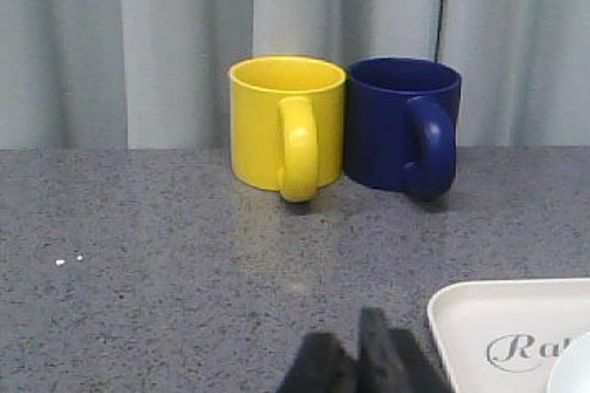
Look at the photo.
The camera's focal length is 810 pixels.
Could you tell me whether the yellow mug at x=289, y=97 would fit into a gap 17 cm wide? Format: JSON -> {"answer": true}
Work out how far the yellow mug at x=289, y=97 is from the camera's viewpoint. Measure in centimeters. Format: JSON -> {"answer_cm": 57.5}
Depth of the navy mug at x=403, y=100 from the viewer, in centimeters? Format: JSON -> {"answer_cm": 58.0}
